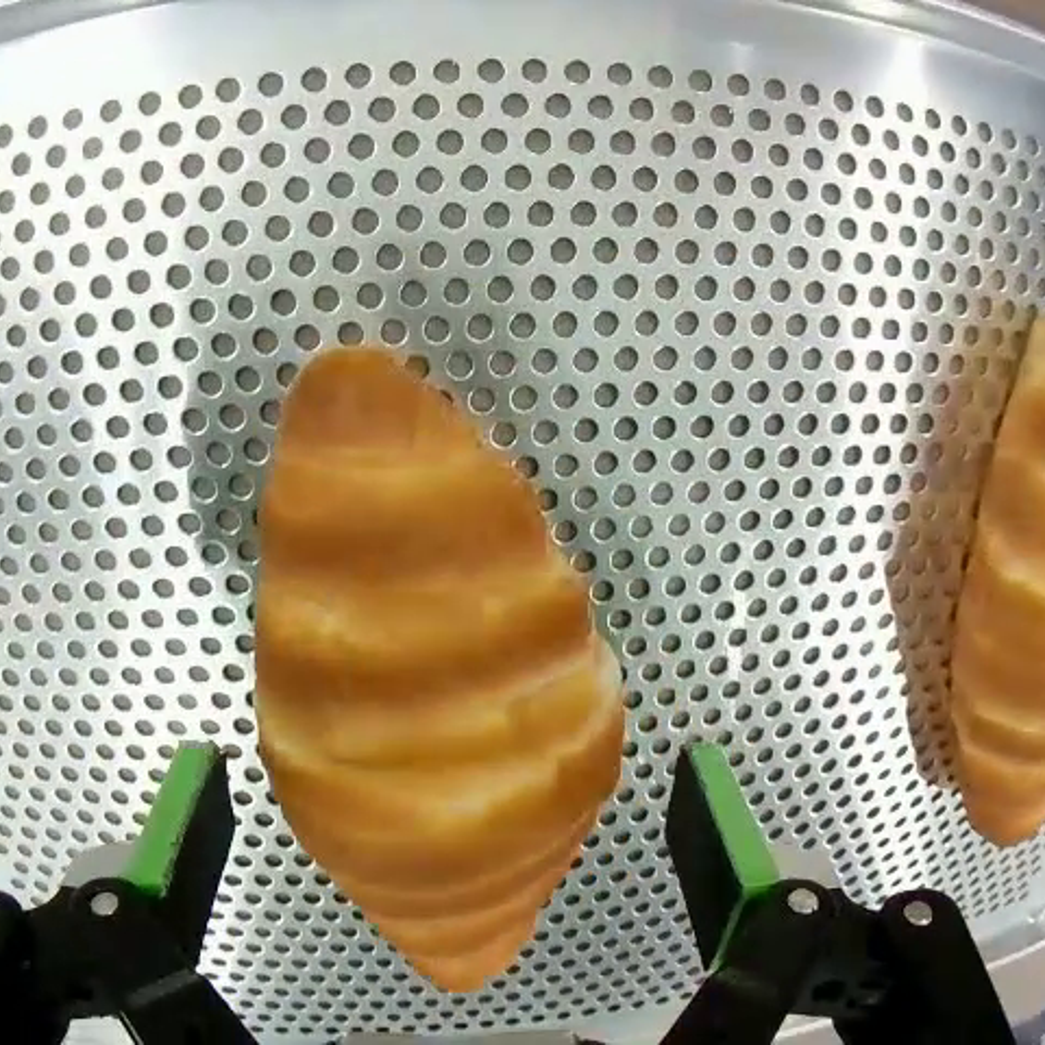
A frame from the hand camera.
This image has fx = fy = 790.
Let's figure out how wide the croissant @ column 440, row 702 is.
6.5 centimeters

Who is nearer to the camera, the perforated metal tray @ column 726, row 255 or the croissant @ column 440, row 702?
the croissant

